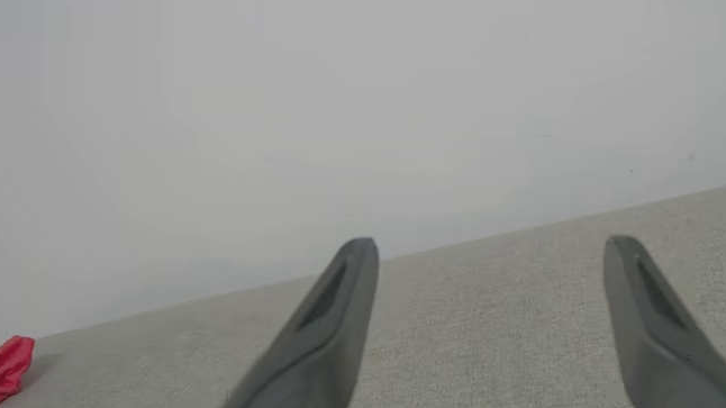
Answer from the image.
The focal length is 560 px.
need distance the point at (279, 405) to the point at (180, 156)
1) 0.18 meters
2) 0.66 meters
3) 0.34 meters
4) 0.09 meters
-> 2)
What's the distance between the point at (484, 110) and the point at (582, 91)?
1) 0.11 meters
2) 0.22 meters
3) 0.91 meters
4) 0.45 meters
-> 1)
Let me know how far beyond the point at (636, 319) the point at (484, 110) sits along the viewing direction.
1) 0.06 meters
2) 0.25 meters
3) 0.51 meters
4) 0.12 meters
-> 3)
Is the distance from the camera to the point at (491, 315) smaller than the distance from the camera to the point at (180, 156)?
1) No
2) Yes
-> 2)
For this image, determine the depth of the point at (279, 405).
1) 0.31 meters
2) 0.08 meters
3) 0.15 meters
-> 2)
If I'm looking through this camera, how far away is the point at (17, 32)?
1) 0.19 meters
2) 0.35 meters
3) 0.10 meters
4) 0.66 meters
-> 4)
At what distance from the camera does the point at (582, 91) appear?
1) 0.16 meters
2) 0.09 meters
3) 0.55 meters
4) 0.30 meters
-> 3)
